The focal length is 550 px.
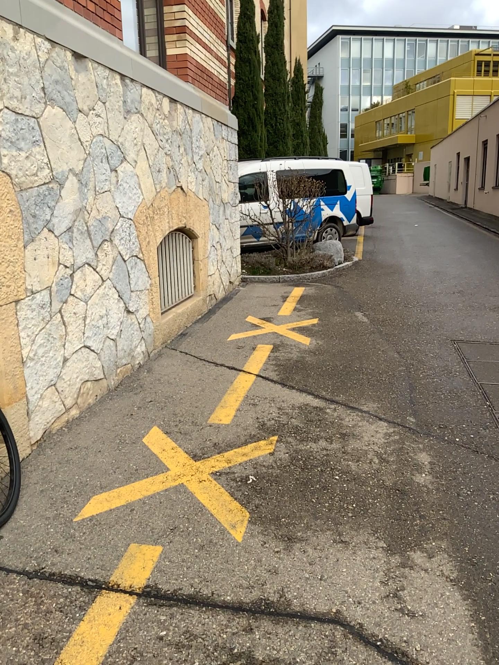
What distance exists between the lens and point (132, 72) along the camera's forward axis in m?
4.27

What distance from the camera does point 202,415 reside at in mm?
3672

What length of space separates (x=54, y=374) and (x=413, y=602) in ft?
7.65

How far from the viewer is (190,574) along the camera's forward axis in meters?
2.20

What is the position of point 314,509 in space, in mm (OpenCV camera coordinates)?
(311, 868, 2609)

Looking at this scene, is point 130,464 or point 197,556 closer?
point 197,556

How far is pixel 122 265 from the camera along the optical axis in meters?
4.27

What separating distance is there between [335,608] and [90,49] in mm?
3575

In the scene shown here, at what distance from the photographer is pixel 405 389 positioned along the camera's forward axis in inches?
162

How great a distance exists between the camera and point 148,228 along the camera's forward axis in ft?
15.4

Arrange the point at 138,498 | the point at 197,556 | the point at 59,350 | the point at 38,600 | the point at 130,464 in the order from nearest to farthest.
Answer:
the point at 38,600 → the point at 197,556 → the point at 138,498 → the point at 130,464 → the point at 59,350

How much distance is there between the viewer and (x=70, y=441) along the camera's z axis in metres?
3.29

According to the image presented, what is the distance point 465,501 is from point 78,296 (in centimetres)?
257

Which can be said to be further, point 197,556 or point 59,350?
point 59,350

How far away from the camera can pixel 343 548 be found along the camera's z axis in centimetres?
233

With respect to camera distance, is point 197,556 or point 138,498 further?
point 138,498

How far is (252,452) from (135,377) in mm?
2116

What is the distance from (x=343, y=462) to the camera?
305cm

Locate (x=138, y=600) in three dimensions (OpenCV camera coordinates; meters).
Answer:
(-0.42, 1.04, 2.08)

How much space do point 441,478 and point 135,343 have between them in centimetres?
267

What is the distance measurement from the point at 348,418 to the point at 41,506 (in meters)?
1.93

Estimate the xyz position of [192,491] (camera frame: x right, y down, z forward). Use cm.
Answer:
(-26, 78, 259)

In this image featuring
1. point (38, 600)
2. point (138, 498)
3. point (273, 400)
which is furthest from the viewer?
point (273, 400)
